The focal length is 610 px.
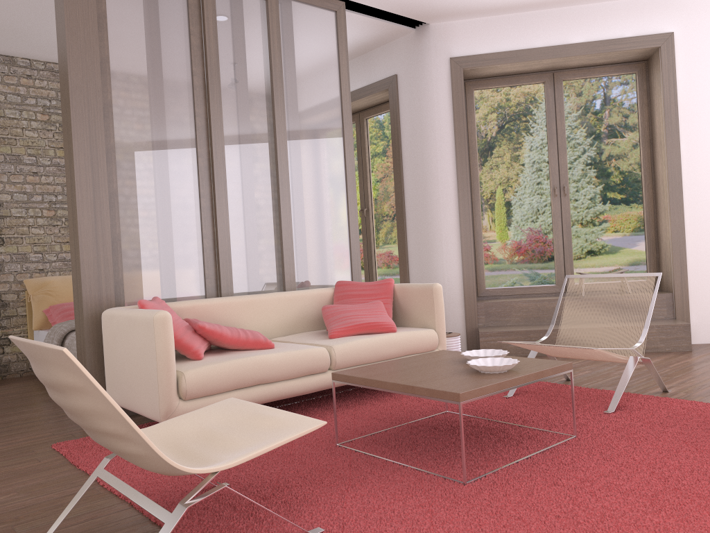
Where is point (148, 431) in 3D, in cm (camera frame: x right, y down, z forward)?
(-81, 65, 242)

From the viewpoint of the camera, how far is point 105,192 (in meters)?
3.99

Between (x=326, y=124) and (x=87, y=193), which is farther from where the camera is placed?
(x=326, y=124)

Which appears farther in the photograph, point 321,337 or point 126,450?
point 321,337

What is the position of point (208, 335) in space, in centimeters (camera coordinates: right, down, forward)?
(-88, 41, 367)

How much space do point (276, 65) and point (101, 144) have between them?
158 centimetres

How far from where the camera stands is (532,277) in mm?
6281

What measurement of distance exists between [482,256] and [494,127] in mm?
1331

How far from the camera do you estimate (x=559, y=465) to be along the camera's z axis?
8.73 feet

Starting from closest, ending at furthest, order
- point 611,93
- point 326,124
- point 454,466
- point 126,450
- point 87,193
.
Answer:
point 126,450, point 454,466, point 87,193, point 326,124, point 611,93

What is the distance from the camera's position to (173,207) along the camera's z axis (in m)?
4.41

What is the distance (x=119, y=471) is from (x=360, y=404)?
5.17 feet

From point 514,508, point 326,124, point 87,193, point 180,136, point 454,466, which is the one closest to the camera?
point 514,508

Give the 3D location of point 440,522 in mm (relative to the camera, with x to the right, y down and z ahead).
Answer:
(301, 898, 2161)

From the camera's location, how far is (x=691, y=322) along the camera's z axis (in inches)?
224

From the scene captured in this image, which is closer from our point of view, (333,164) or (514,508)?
(514,508)

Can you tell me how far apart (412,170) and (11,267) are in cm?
416

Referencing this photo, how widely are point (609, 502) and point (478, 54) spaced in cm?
472

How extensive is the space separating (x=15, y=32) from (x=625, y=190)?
6.00 metres

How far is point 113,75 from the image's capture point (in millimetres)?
4170

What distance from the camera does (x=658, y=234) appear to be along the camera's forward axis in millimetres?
6054

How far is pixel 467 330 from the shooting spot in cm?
601

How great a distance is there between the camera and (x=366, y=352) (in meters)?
4.00
